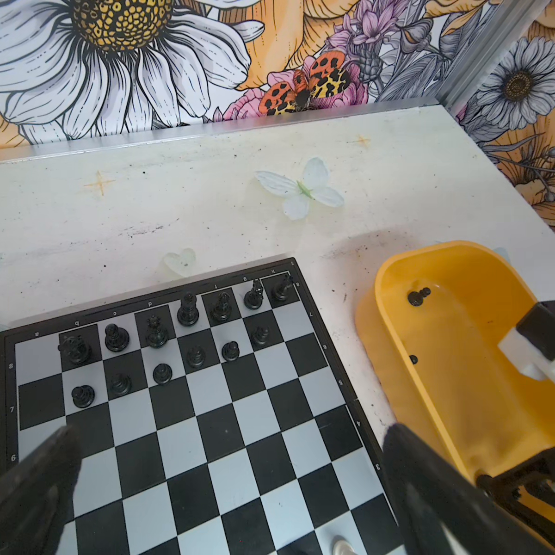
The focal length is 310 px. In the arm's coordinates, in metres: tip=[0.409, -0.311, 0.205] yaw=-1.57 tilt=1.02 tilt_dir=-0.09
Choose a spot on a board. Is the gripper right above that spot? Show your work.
Board: pixel (231, 461)
Going straight down, the gripper lands at: (200, 462)
Error right in the image ≈ 0.024 m
Error up in the image ≈ 0.001 m
Image right, in the arm's axes = (cos(yaw), sin(yaw)) = (cos(-1.57), sin(-1.57)) = (0.001, -1.000)
Image up, in the arm's axes = (-sin(yaw), cos(yaw)) = (1.000, 0.001)
Move = error right × image right + error up × image up = 0.024 × (0.001, -1.000) + 0.001 × (1.000, 0.001) = (0.001, -0.024) m
New position = tip + move = (0.409, -0.311) + (0.001, -0.024) = (0.410, -0.335) m
Distance to move = √(0.001² + (-0.024)²) = 0.024 m
Lined up (within 0.02 m)? 0.024 ≥ 0.02, so no
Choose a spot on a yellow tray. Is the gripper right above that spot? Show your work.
Yellow tray: pixel (490, 417)
Going straight down, the gripper lands at: (200, 462)
Error right in the image ≈ 0.279 m
Error up in the image ≈ 0.034 m
Image right, in the arm's axes = (cos(yaw), sin(yaw)) = (cos(-1.57), sin(-1.57)) = (0.001, -1.000)
Image up, in the arm's axes = (-sin(yaw), cos(yaw)) = (1.000, 0.001)
Move = error right × image right + error up × image up = 0.279 × (0.001, -1.000) + 0.034 × (1.000, 0.001) = (0.034, -0.279) m
New position = tip + move = (0.409, -0.311) + (0.034, -0.279) = (0.443, -0.590) m
Distance to move = √(0.034² + (-0.279)²) = 0.281 m
Lined up (within 0.02 m)? 0.281 ≥ 0.02, so no
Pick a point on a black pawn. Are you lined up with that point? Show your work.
Black pawn: pixel (83, 394)
Going straight down, the gripper lands at: (200, 462)
Error right in the image ≈ -0.091 m
Error up in the image ≈ 0.042 m
Image right, in the arm's axes = (cos(yaw), sin(yaw)) = (cos(-1.57), sin(-1.57)) = (0.001, -1.000)
Image up, in the arm's axes = (-sin(yaw), cos(yaw)) = (1.000, 0.001)
Move = error right × image right + error up × image up = -0.091 × (0.001, -1.000) + 0.042 × (1.000, 0.001) = (0.042, 0.091) m
New position = tip + move = (0.409, -0.311) + (0.042, 0.091) = (0.451, -0.220) m
Distance to move = √(0.042² + 0.091²) = 0.100 m
Lined up (within 0.02 m)? 0.100 ≥ 0.02, so no
